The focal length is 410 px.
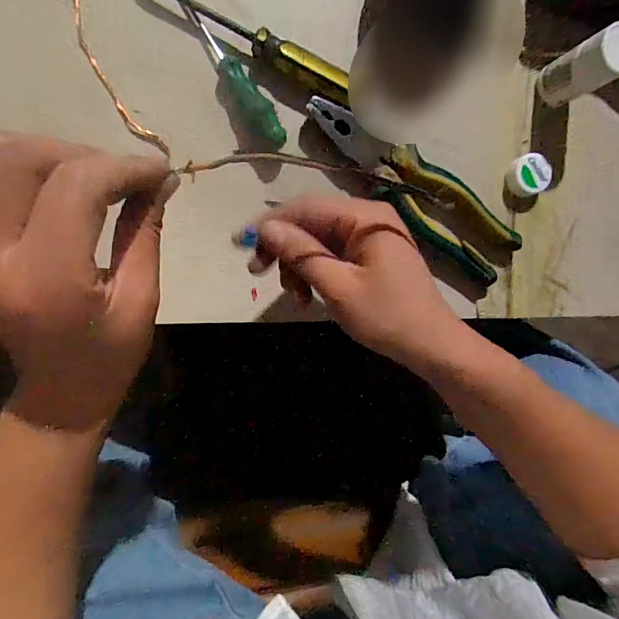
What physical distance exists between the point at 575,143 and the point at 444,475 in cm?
31.1

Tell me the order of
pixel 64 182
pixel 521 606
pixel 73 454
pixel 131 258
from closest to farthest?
pixel 64 182, pixel 131 258, pixel 73 454, pixel 521 606

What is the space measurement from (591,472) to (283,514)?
0.468 m

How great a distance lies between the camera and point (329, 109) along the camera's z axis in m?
0.293

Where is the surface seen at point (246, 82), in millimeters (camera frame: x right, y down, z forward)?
(-43, -157, 283)

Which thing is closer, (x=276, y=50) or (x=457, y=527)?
(x=276, y=50)

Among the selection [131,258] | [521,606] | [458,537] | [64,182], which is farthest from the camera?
[458,537]

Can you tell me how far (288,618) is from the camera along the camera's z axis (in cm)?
38.3

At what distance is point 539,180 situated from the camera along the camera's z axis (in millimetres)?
323

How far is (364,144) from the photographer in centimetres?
29.8

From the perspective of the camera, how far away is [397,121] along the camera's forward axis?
351mm

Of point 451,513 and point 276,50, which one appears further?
point 451,513

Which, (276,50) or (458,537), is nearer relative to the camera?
(276,50)

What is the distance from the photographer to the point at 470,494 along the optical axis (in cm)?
35.6

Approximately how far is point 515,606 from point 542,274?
24.7cm

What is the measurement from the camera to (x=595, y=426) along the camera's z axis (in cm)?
24.8

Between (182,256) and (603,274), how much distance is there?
375 mm

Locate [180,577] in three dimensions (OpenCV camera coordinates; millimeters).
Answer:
(-114, 237, 361)

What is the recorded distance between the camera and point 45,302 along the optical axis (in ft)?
0.474

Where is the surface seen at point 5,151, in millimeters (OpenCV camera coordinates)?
(-104, -54, 139)

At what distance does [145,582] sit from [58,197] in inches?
12.66

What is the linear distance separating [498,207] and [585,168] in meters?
0.083

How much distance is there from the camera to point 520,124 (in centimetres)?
33.2
